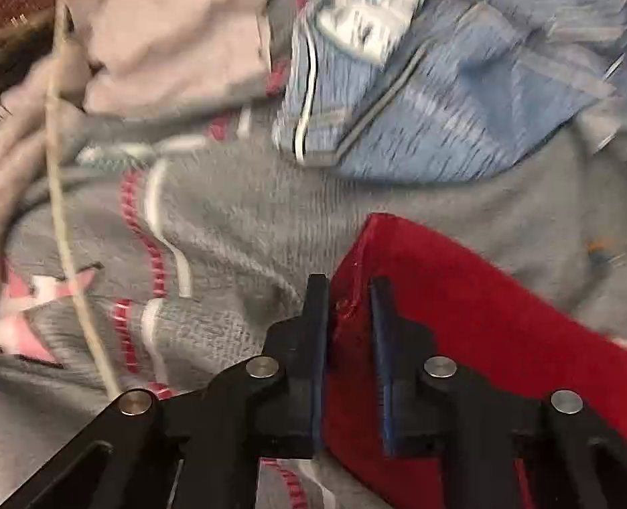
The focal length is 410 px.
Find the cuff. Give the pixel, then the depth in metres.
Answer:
[361, 252], 0.127 metres

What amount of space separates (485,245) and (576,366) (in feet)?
0.20

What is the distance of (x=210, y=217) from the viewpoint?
0.419 feet

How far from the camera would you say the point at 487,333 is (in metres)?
0.13

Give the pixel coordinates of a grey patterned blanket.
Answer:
(232, 222)

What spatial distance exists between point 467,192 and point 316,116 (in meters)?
0.07

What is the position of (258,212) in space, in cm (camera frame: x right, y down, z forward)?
(-1.8, -1.3, 13.3)

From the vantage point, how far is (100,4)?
0.16 meters

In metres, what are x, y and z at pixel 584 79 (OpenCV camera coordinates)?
(0.161, -0.099, 0.190)

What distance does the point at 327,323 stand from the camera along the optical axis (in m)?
0.10

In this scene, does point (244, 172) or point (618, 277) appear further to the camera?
point (618, 277)

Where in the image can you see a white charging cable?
(53, 129)

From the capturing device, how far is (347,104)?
0.470 ft

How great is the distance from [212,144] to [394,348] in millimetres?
95

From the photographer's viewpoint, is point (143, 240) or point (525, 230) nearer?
point (143, 240)

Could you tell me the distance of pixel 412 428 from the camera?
0.07 meters

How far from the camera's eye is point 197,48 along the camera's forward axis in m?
0.15

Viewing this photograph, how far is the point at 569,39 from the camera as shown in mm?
179

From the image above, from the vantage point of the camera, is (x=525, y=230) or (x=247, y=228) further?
(x=525, y=230)

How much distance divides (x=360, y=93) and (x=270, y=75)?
0.117ft
